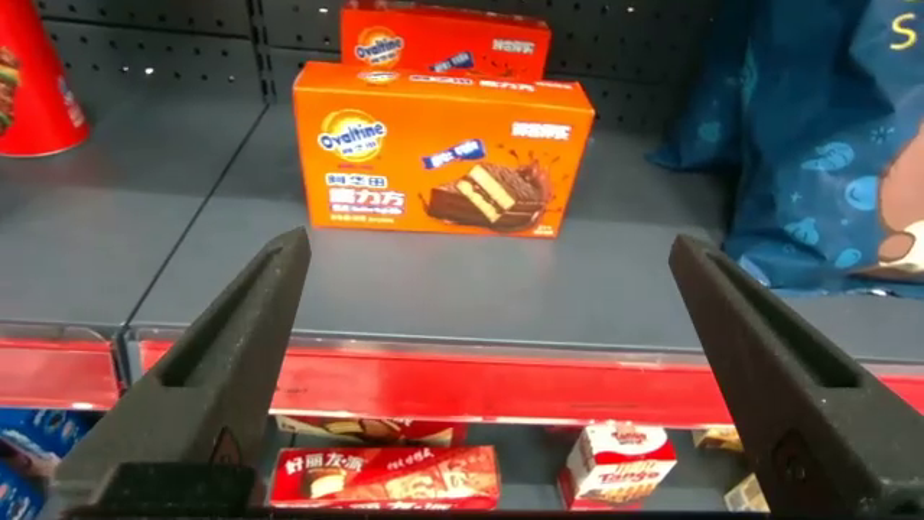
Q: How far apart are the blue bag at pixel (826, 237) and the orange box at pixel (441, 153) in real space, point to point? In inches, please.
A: distance from the blue bag at pixel (826, 237) to the orange box at pixel (441, 153) is roughly 9.7 inches
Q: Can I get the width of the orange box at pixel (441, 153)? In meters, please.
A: Side to side, the width of the orange box at pixel (441, 153) is about 0.104 meters.
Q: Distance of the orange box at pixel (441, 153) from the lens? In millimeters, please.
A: The camera sees the orange box at pixel (441, 153) at a depth of 293 millimeters.
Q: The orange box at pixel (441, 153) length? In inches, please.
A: Measured end to end, the orange box at pixel (441, 153) is approximately 6.8 inches.
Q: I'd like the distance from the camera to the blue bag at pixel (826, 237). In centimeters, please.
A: The camera is separated from the blue bag at pixel (826, 237) by 29.4 centimeters.
